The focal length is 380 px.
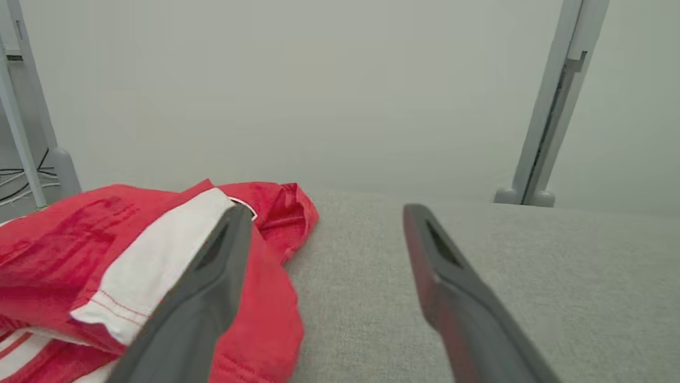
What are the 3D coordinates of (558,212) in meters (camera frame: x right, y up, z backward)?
(0.248, -0.024, -0.432)

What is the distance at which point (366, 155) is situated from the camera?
769mm

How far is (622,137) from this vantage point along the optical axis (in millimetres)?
692

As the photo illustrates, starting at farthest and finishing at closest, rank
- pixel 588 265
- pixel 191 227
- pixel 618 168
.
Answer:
pixel 618 168 → pixel 588 265 → pixel 191 227

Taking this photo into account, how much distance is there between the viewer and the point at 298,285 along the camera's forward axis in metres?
0.297

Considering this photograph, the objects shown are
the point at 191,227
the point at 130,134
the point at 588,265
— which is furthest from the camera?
the point at 130,134

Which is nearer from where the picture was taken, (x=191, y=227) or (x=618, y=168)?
(x=191, y=227)

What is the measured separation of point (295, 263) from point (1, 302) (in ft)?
0.624

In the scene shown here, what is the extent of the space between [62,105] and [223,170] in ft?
1.200

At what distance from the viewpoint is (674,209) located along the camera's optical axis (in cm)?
74.0

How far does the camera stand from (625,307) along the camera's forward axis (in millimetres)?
284

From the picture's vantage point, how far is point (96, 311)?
0.597 ft

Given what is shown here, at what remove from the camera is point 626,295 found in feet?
0.969

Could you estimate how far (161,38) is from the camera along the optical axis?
2.316 feet

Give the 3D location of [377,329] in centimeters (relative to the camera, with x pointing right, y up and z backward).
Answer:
(2.6, -9.4, -26.1)

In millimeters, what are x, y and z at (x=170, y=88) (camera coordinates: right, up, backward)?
(-334, 204, -750)

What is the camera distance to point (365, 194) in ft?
1.484

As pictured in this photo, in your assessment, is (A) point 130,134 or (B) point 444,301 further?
(A) point 130,134

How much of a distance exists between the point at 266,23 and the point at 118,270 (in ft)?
1.922

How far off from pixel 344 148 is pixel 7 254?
2.005 ft

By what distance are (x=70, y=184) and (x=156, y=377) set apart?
3.307 feet

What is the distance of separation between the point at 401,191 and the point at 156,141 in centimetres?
52.8

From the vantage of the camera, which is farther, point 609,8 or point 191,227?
point 609,8
